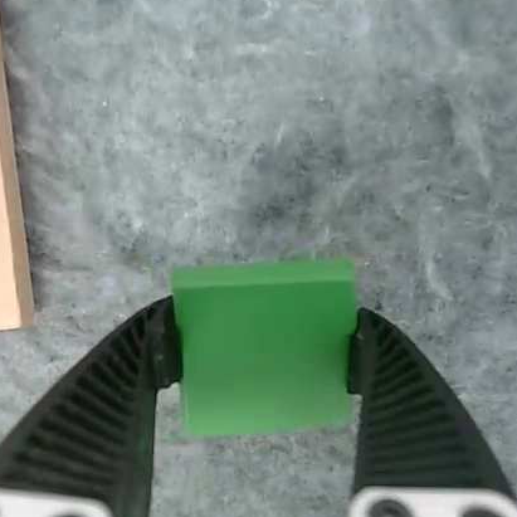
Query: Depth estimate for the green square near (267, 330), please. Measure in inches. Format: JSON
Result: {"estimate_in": 4.9}
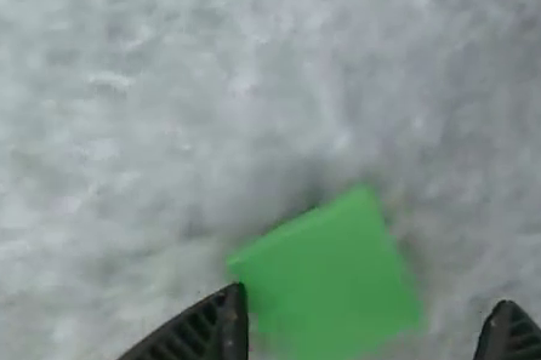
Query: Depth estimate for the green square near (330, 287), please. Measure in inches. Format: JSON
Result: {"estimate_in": 5.2}
